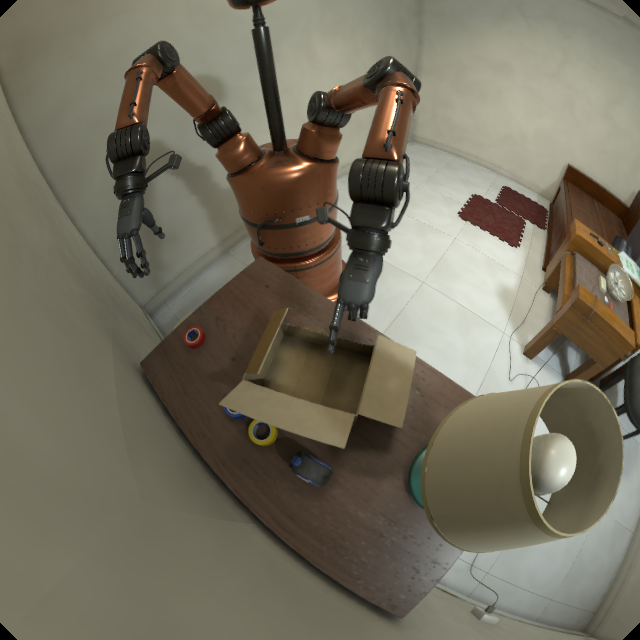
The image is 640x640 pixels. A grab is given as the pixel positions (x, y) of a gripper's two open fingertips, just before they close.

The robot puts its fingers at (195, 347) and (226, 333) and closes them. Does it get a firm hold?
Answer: No

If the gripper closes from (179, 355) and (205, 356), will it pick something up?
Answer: No

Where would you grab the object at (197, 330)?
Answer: [[185, 349], [206, 328]]

